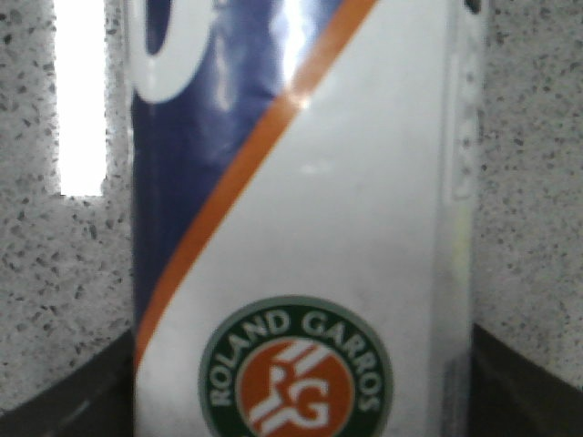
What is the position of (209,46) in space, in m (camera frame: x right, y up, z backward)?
(-0.012, 0.025, -0.070)

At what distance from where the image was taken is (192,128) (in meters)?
0.07

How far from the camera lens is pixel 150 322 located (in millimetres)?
77

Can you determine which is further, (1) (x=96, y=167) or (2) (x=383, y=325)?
(1) (x=96, y=167)

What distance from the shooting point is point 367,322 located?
0.249ft

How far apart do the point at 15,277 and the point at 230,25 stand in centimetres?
10.3

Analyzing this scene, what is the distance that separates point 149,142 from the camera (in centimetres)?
7.4

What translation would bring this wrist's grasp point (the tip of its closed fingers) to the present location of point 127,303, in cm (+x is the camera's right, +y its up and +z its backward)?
(-5.2, 0.3, -2.1)

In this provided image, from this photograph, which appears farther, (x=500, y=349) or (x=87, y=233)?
(x=87, y=233)

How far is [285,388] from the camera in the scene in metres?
0.08

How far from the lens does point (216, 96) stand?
0.07 metres

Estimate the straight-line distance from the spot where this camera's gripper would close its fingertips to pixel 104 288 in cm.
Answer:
6.1

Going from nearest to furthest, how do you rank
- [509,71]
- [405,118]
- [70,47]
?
[405,118] < [70,47] < [509,71]

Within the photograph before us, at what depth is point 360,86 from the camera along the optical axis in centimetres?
6.9

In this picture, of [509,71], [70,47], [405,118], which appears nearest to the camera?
[405,118]

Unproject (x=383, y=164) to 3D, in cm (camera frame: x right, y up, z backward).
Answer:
(1.5, 0.7, -7.2)

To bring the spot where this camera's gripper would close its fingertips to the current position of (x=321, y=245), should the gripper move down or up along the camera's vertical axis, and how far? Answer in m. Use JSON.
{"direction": "up", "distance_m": 0.026}

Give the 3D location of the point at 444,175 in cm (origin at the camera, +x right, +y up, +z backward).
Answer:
(2.7, 0.6, -7.7)

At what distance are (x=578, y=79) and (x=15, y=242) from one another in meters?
0.19

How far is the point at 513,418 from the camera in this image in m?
0.07

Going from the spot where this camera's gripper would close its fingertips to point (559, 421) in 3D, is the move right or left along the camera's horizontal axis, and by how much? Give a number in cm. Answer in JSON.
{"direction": "right", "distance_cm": 3.4}

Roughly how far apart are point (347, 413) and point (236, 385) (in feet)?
0.06

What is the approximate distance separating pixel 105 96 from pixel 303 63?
0.08 meters

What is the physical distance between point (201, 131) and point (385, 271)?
0.125 ft

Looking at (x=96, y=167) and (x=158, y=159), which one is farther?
(x=96, y=167)

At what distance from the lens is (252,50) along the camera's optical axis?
6.9cm

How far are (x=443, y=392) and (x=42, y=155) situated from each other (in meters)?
0.12
